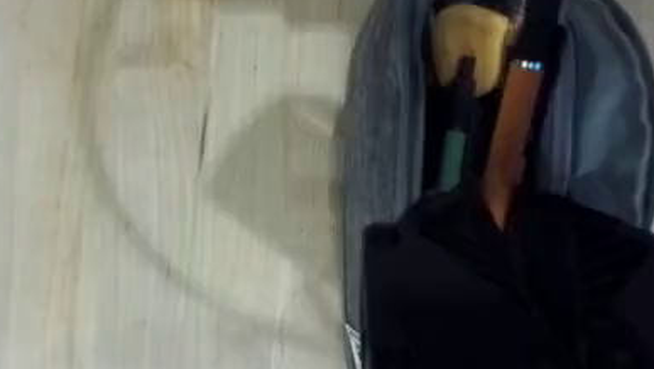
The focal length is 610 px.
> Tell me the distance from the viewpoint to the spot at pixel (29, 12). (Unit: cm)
About 30.1 cm from the camera.
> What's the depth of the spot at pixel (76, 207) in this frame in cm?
The camera is 31.6 cm from the spot at pixel (76, 207).
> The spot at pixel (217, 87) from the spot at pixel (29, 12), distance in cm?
Roughly 9.7 cm.
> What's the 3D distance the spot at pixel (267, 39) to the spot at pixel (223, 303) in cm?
~13.6 cm
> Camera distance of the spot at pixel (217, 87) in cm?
30.4 cm.
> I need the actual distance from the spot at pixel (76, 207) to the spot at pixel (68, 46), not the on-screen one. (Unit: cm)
Roughly 8.0 cm.
